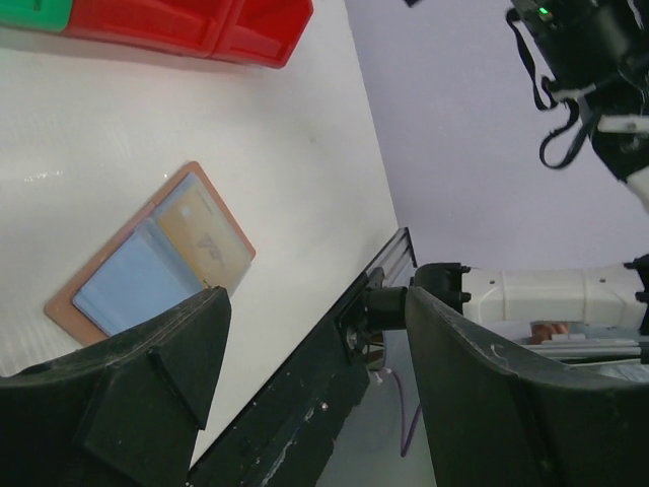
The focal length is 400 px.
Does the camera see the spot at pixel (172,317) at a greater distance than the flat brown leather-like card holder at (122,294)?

no

